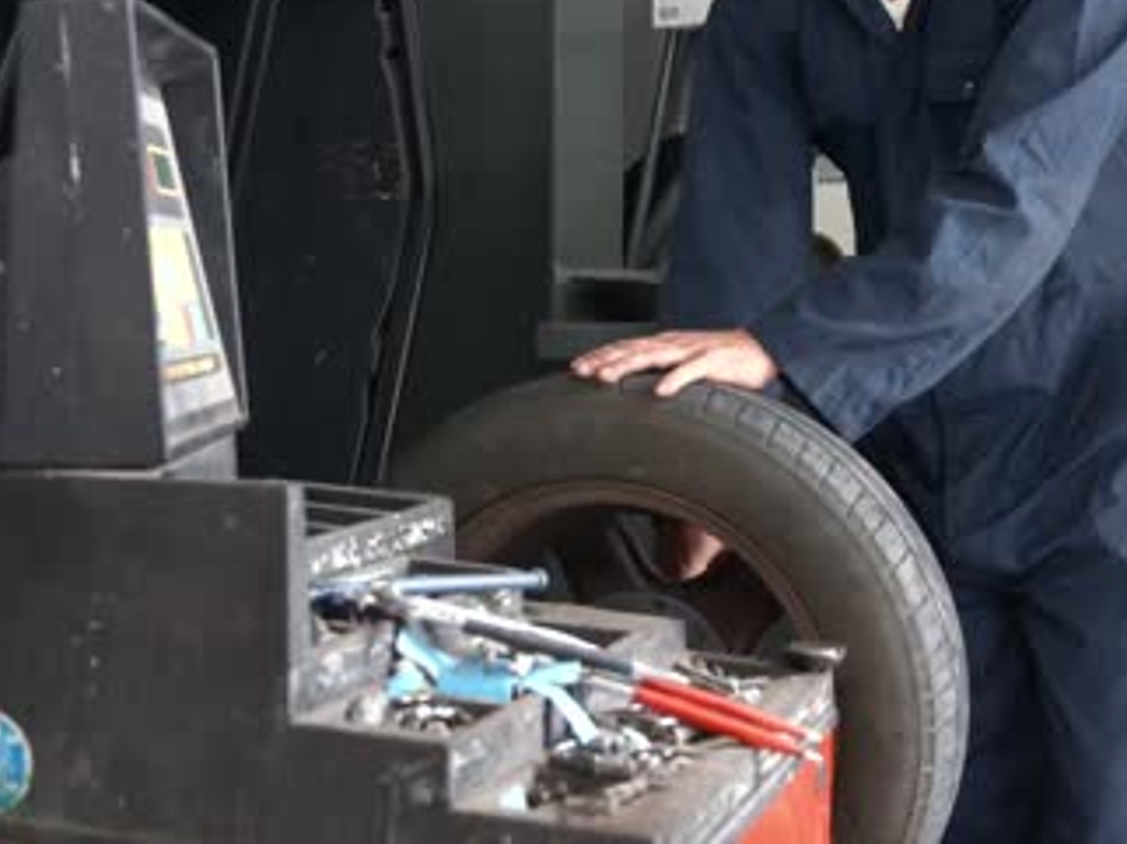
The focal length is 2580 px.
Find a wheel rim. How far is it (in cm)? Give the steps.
Position in the image: (628, 569)
Opposite edges: (477, 509), (817, 628)
Apparent size = √((817 − 477)² + (628 − 509)²) = 360 px
Physical size ≈ 39.3 cm
Depth = focal length × physical size ÷ apparent size = 2580 × 39.3 ÷ 360 = 281.6 cm
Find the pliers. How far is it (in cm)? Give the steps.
Position in the image: (722, 716)
Opposite edges: (593, 681), (817, 747)
Apparent size = √((817 − 593)² + (747 − 681)²) = 234 px
Physical size ≈ 18.3 cm
Depth = focal length × physical size ÷ apparent size = 2580 × 18.3 ÷ 234 = 201.8 cm
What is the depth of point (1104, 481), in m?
2.941
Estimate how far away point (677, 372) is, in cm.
253.4
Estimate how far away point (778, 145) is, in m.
3.114
